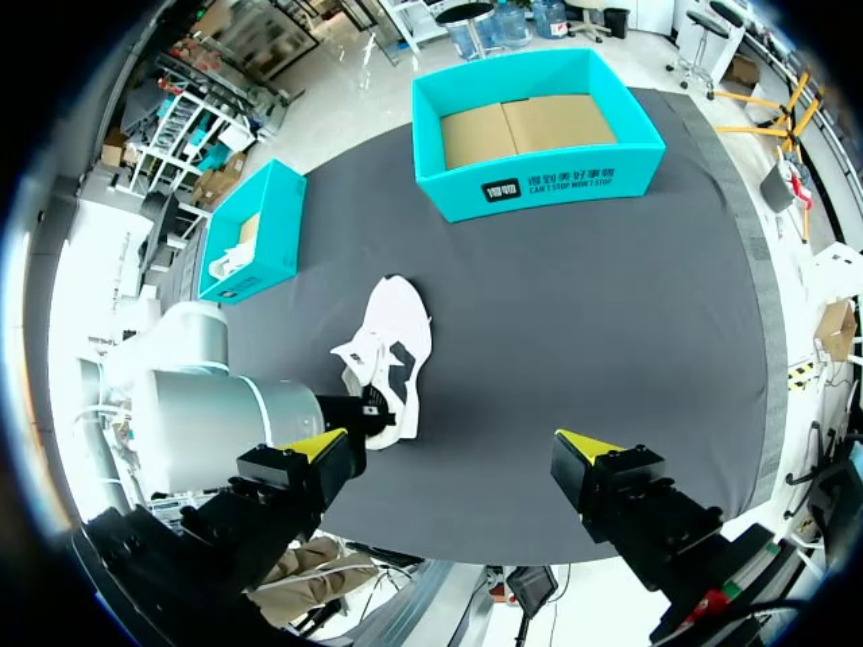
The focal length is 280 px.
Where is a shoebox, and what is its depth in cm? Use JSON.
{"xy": [526, 128], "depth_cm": 45.0}
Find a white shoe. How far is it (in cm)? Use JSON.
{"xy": [387, 351], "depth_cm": 43.4}
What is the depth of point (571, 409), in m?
0.402
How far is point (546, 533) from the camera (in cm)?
38.8
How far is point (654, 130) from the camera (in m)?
0.253
